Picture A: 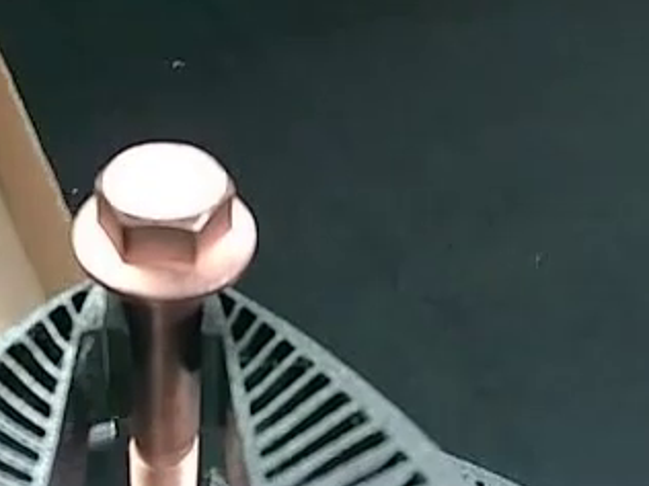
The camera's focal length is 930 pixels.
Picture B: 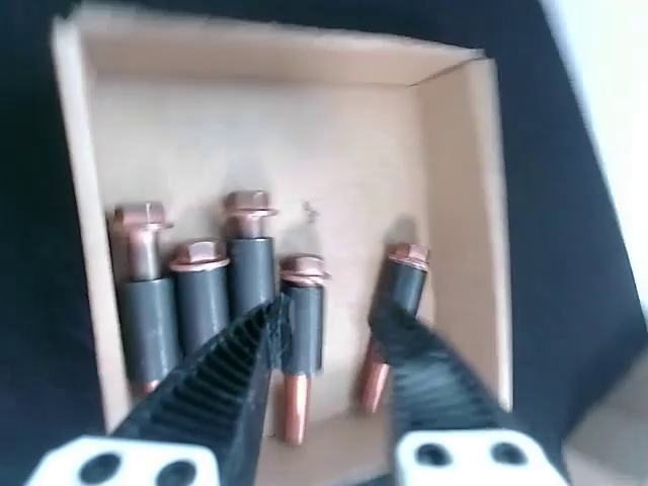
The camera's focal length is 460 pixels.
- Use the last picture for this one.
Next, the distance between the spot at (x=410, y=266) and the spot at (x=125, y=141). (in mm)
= 144
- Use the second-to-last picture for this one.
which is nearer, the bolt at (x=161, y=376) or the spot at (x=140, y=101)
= bolt at (x=161, y=376)
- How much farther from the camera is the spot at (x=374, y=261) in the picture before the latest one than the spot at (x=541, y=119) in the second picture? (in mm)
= 102
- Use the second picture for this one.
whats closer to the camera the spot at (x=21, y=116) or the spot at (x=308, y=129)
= spot at (x=21, y=116)
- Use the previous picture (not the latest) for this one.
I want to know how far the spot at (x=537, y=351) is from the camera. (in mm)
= 424
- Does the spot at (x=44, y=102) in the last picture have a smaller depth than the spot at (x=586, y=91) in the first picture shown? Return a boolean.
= true
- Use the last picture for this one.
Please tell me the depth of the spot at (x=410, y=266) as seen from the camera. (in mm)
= 234
